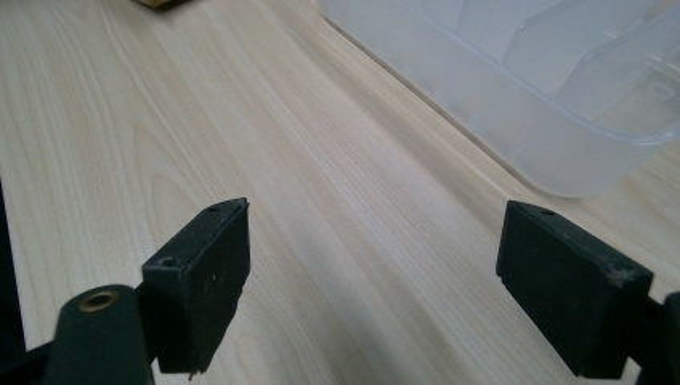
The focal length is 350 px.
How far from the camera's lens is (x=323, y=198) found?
0.545 ft

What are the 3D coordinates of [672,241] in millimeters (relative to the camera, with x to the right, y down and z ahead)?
(145, 21, 151)

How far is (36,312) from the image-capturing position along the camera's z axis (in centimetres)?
14.3

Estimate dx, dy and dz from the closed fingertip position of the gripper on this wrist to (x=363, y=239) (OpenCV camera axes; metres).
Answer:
(0.002, 0.014, 0.041)

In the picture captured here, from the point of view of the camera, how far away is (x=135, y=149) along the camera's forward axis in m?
0.19

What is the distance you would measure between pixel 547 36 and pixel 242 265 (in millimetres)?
170

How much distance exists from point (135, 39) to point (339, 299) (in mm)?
235

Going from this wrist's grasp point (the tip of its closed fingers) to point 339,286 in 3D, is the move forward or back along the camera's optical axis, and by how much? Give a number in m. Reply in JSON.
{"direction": "forward", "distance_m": 0.030}

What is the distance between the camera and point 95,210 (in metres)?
0.17

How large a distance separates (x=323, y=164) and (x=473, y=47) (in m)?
0.09

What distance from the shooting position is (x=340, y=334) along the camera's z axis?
0.435ft

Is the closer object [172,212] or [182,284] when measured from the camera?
[182,284]

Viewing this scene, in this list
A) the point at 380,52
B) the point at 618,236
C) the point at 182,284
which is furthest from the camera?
the point at 380,52

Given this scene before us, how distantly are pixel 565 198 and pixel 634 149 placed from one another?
51 millimetres

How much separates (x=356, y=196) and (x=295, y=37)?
13.4 centimetres

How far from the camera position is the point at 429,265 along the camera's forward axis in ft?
0.48

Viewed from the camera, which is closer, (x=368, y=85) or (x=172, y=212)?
(x=172, y=212)

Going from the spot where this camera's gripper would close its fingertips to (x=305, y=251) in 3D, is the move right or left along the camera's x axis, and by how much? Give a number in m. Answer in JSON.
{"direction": "left", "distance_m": 0.024}

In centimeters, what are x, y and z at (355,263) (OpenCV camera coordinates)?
(0.7, 3.0, 14.8)

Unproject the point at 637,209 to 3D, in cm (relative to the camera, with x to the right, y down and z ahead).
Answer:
(13.7, 0.8, 15.9)

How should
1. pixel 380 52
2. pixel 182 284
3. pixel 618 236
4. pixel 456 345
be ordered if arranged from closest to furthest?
pixel 182 284 → pixel 456 345 → pixel 618 236 → pixel 380 52

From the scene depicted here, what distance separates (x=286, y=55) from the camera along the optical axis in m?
0.23

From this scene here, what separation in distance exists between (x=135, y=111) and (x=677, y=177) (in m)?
0.29

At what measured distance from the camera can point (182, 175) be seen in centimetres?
17.8

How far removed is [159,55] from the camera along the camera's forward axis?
0.23 metres

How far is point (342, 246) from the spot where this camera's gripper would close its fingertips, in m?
0.04
